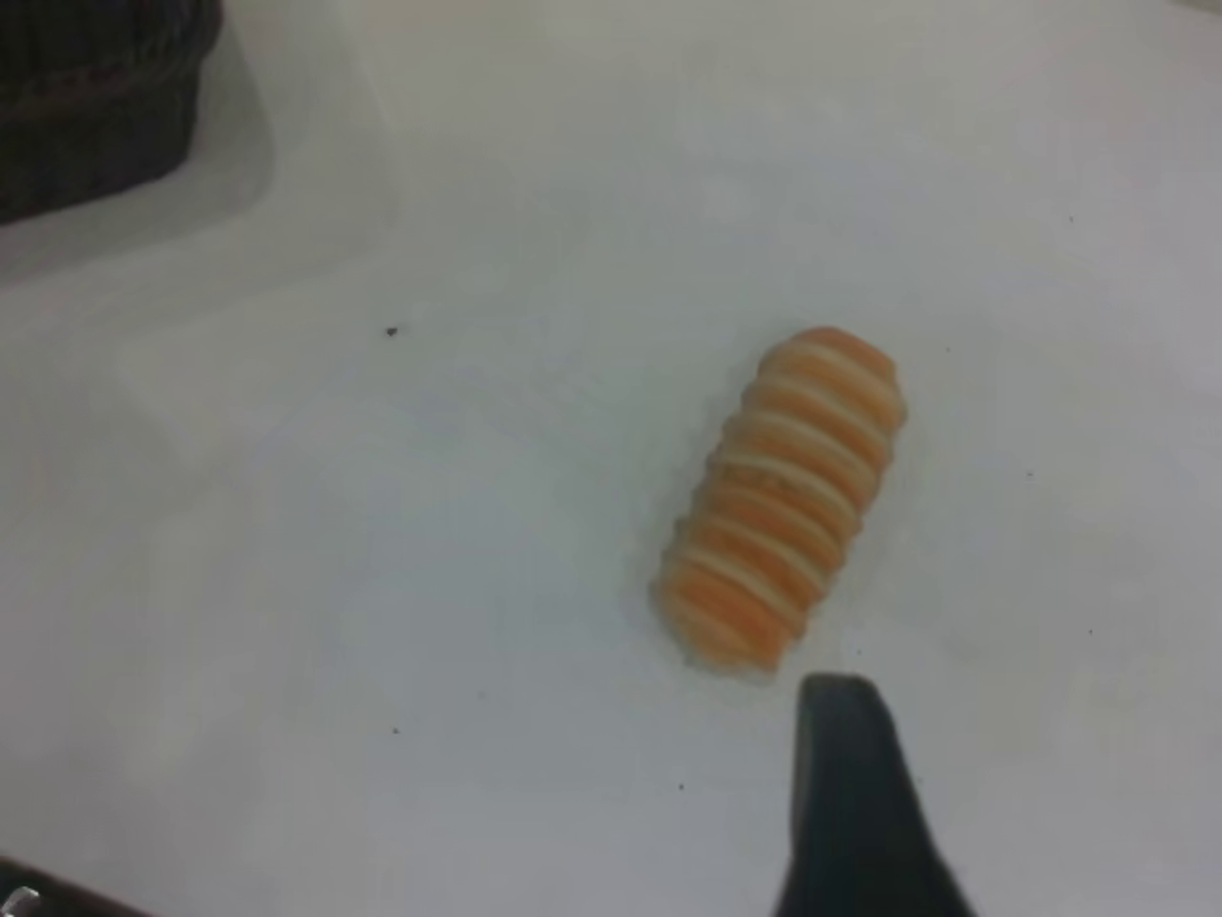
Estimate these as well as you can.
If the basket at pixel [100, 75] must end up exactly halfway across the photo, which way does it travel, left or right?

Right.

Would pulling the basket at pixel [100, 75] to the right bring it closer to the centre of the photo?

Yes.

